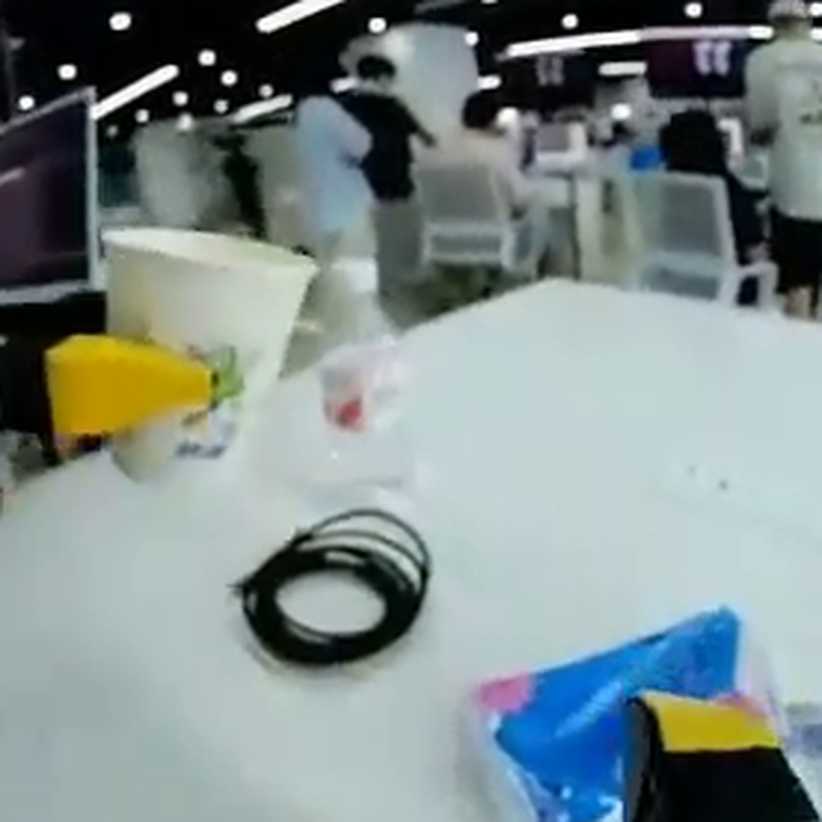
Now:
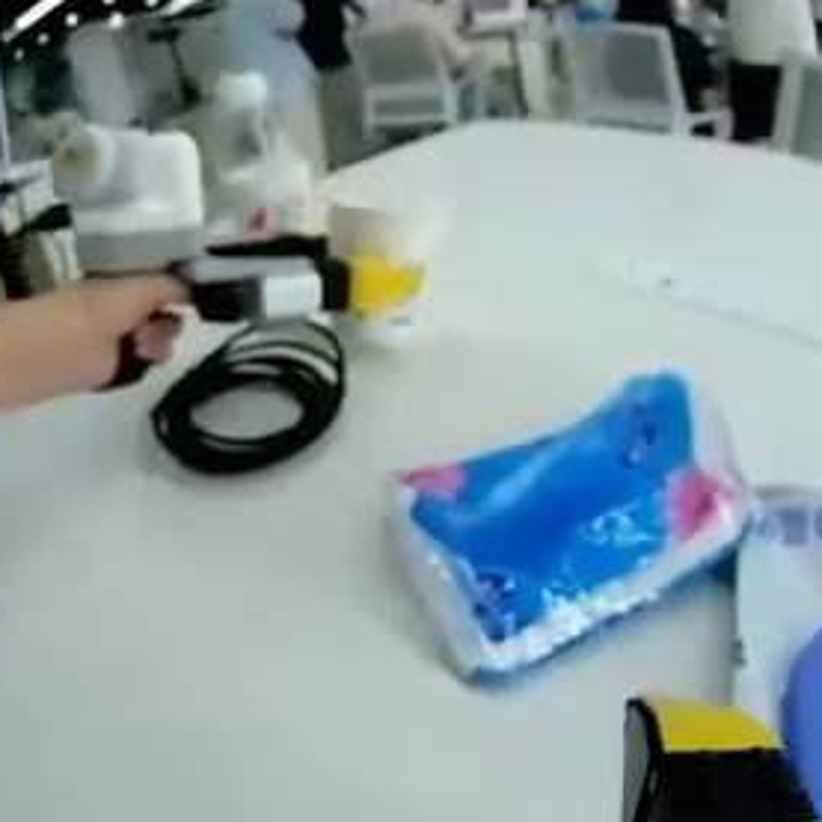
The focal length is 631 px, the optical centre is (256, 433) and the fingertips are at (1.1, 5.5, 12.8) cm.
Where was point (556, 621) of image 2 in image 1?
out of view
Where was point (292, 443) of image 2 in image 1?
[374, 641]
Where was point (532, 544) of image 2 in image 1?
[590, 760]
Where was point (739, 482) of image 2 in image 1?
[773, 705]
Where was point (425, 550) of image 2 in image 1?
[498, 763]
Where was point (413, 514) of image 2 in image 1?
[493, 735]
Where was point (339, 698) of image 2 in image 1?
out of view
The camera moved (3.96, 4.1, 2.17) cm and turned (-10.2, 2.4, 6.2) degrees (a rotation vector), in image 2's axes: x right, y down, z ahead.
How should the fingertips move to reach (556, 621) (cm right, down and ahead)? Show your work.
Same point in image 1: out of view, so can't triangulate
Depth ≈ 18.9 cm
Right of the camera ≈ 10.1 cm
Down from the camera ≈ 6.3 cm
From the fingertips = (right, down, depth) - fingertips = (10.1, 6.3, 18.9) - (1.1, 5.5, 12.8) = (9.0, 0.8, 6.1) cm
Between the fingers? no
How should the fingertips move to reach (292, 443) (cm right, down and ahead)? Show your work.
Same point in image 1: (374, 641)
Lens distortion: too large to triangulate
Depth ≈ 30.9 cm
Right of the camera = (x - centre x) * depth / focal length = (292 - 256) * 30.9 / 631 = 1.8 cm
Down from the camera = (y - centre y) * depth / focal length = (443 - 433) * 30.9 / 631 = 0.5 cm
From the fingertips = (right, down, depth) - fingertips = (1.8, 0.5, 30.9) - (1.1, 5.5, 12.8) = (0.7, -5.0, 18.1) cm
Between the fingers? no
